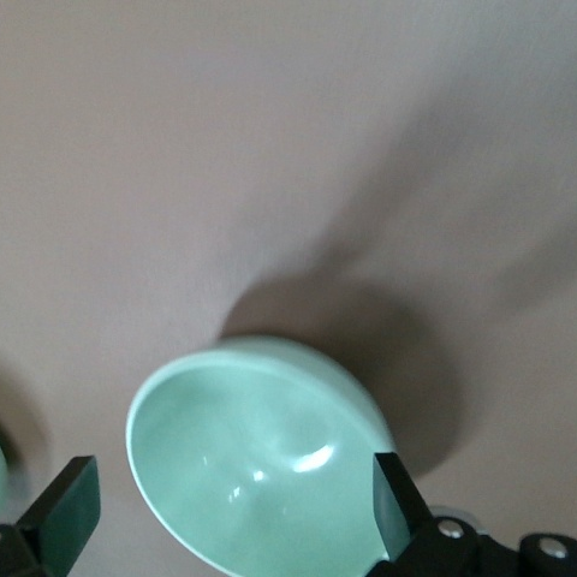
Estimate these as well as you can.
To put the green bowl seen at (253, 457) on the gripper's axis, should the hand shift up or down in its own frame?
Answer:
down
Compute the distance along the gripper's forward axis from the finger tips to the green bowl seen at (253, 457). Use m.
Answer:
0.089
